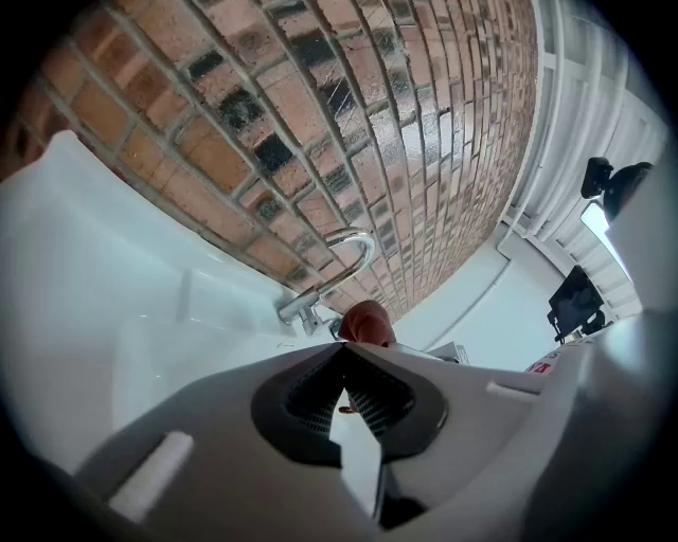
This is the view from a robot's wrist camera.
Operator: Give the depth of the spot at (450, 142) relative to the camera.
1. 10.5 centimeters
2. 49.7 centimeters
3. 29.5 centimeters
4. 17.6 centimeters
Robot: 3. 29.5 centimeters
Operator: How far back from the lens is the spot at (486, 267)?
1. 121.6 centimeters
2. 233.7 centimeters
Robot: 1. 121.6 centimeters
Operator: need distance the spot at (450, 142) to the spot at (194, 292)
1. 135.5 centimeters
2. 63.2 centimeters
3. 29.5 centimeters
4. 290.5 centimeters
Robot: 2. 63.2 centimeters
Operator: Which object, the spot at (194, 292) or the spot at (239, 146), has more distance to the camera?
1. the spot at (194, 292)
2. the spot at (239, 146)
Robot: 1. the spot at (194, 292)
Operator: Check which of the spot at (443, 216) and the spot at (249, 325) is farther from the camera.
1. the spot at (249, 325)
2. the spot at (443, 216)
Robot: 2. the spot at (443, 216)
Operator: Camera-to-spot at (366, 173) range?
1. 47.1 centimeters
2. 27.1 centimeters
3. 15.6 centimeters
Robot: 2. 27.1 centimeters
